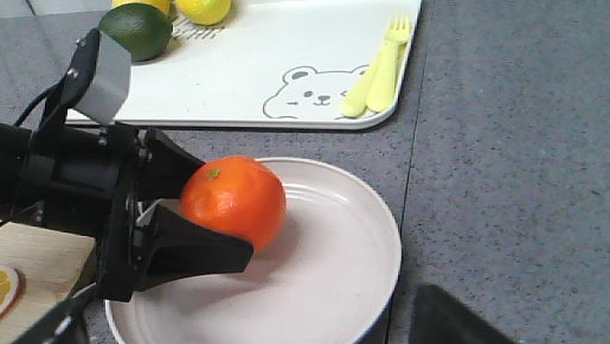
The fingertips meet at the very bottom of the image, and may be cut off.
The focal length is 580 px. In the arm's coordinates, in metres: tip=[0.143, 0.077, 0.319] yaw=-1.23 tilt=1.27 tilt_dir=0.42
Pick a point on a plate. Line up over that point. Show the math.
Plate: pixel (342, 298)
Spot straight below the gripper: below the picture
Error right in the picture ~ 0.005 m
Error up in the picture ~ 0.168 m
Picture right, in the arm's axes = (cos(yaw), sin(yaw)) = (cos(-1.23), sin(-1.23)) = (0.334, -0.942)
Picture up, in the arm's axes = (-sin(yaw), cos(yaw)) = (0.942, 0.334)
Move = error right * picture right + error up * picture up = 0.005 * (0.334, -0.942) + 0.168 * (0.942, 0.334) = (0.160, 0.051) m
New position = tip + move = (0.143, 0.077) + (0.160, 0.051) = (0.303, 0.128) m
Distance to move = sqrt(0.160**2 + 0.051**2) = 0.168 m
Already lined up (within 0.02 m)? 0.168 >= 0.02, so no
